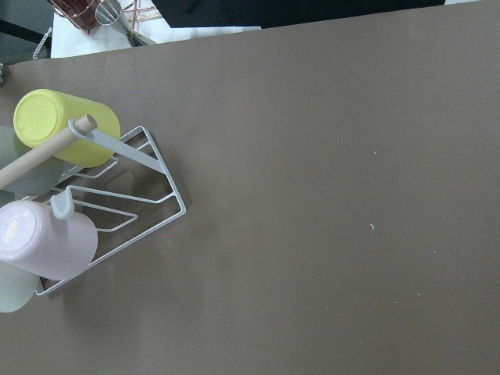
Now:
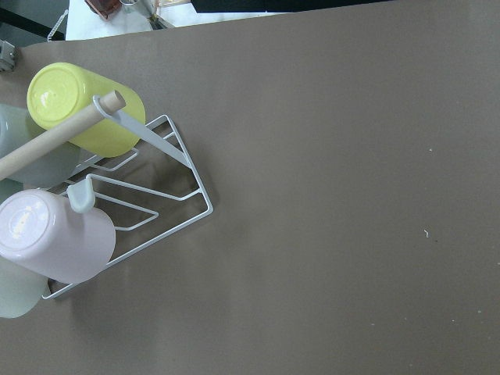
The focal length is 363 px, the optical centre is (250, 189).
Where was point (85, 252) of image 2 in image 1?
[69, 252]
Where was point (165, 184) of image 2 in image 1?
[143, 188]
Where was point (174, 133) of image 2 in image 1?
[149, 142]
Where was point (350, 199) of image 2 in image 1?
[306, 198]
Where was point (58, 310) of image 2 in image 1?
[51, 305]
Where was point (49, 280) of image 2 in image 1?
[41, 278]
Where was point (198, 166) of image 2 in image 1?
[172, 172]
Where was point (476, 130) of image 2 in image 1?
[416, 133]
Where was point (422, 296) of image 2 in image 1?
[368, 282]
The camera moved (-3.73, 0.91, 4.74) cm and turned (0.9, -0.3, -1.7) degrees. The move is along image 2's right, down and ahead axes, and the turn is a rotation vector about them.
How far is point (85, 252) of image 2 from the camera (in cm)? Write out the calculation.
Same point in image 1: (69, 252)
Lens distortion: small
With the camera's turn undone = (69, 252) rotated by (-0.9, 0.3, 1.7) degrees = (69, 252)
Disparity in x = 69 - 85 = -16 px
Pixels from centre = 69 - 250 = -181 px
Depth = (focal length * move right - pixels from centre * move ahead) / disparity = (363 * (-3.73) - (-181) * 4.74) / (-16) = (-1353.99 - (-857.94)) / (-16) = -496.05 / (-16) = 31.0 cm
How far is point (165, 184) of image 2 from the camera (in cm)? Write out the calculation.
Same point in image 1: (143, 188)
Lens distortion: small
With the camera's turn undone = (143, 188) rotated by (-0.9, 0.3, 1.7) degrees = (145, 191)
Disparity in x = 145 - 165 = -20 px
Pixels from centre = 145 - 250 = -105 px
Depth = (focal length * move right - pixels from centre * move ahead) / disparity = (363 * (-3.73) - (-105) * 4.74) / (-20) = (-1353.99 - (-497.7)) / (-20) = -856.29 / (-20) = 42.8 cm
